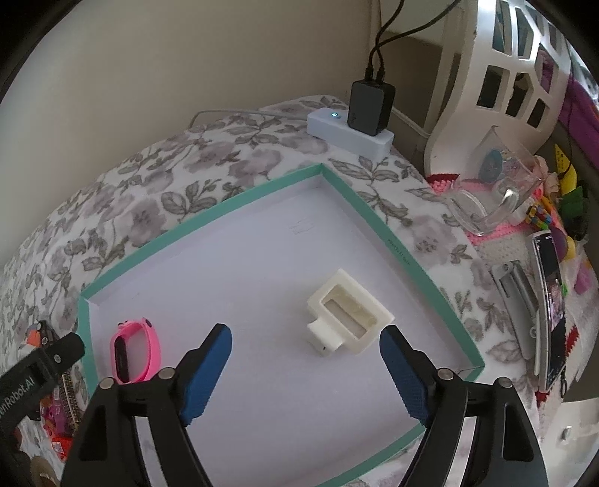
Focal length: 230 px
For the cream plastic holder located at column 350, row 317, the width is 5.0 cm.
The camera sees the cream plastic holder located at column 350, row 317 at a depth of 14.6 cm.
